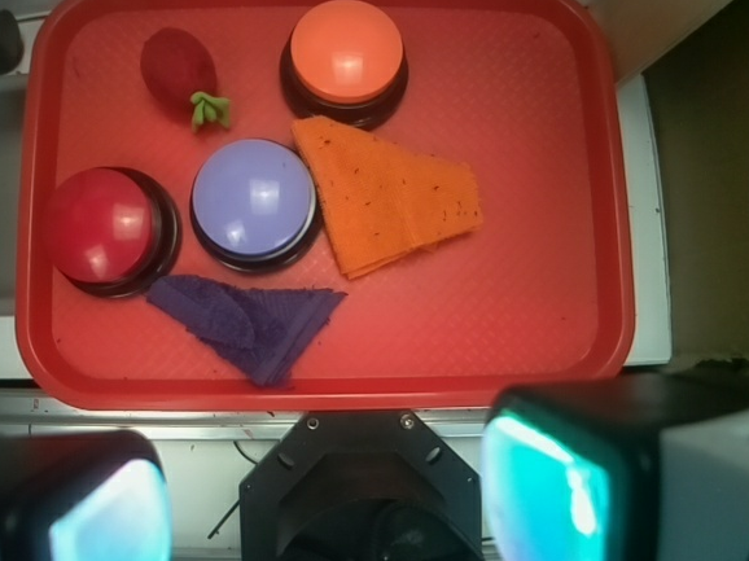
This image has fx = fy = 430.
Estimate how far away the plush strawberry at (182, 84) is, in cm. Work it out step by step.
True span ≈ 4.6 cm
Edges: (156, 98), (213, 69)
Span in pixels = √((213 - 156)² + (98 - 69)²) = 64 px
Distance = focal length × true span / span in pixels = 430 × 4.6 / 64 = 30.9 cm
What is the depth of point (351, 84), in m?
0.283
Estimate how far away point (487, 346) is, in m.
0.314
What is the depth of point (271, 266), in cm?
30.0
